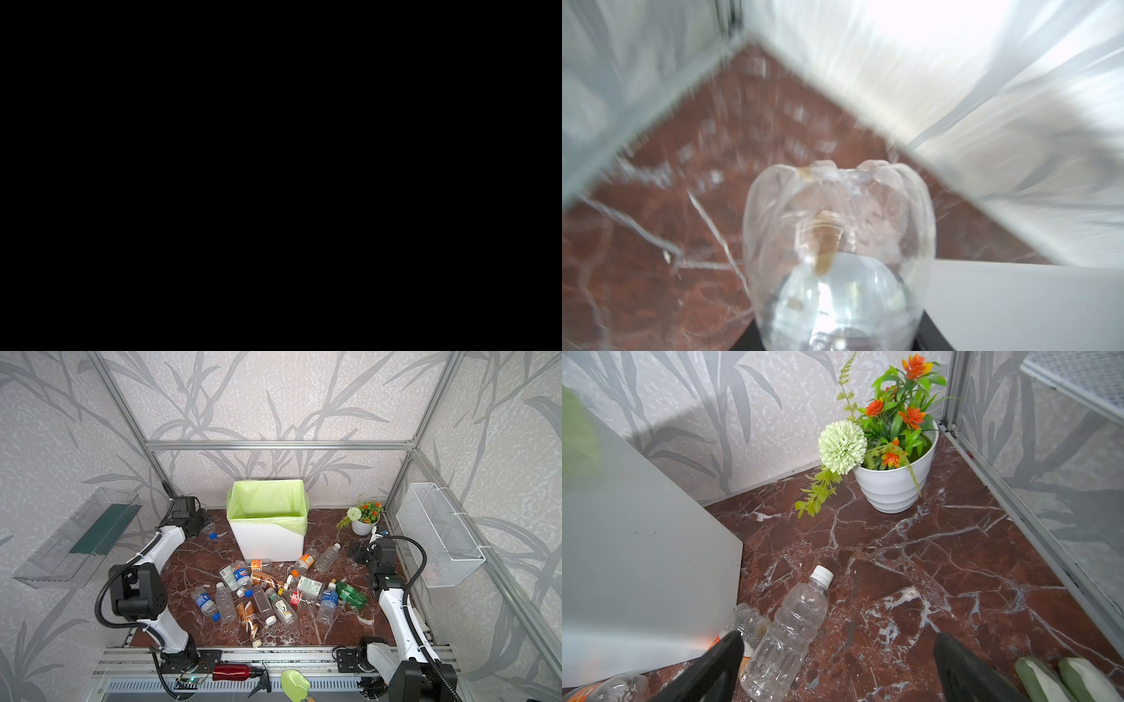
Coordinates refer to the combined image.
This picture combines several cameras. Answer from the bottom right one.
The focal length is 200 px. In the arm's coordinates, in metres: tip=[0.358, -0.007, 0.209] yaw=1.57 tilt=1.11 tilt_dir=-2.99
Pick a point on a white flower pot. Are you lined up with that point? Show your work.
White flower pot: at (894, 487)
Where the gripper would land, going straight down: (880, 665)
Offset right in the picture ≈ 0.055 m
Offset up in the picture ≈ 0.195 m
Picture right, in the arm's axes = (cos(yaw), sin(yaw)) = (cos(1.57), sin(1.57)) = (0.001, 1.000)
Picture up, in the arm's axes = (-sin(yaw), cos(yaw)) = (-1.000, 0.001)
Move = offset right · picture right + offset up · picture up = 0.055 · (0.001, 1.000) + 0.195 · (-1.000, 0.001) = (-0.195, 0.055) m
Target = tip + move = (0.358, -0.007) + (-0.195, 0.055) = (0.163, 0.048) m
Length of the move = √((-0.195)² + 0.055²) = 0.203 m
Lined up (within 0.02 m)? 0.203 ≥ 0.02, so no
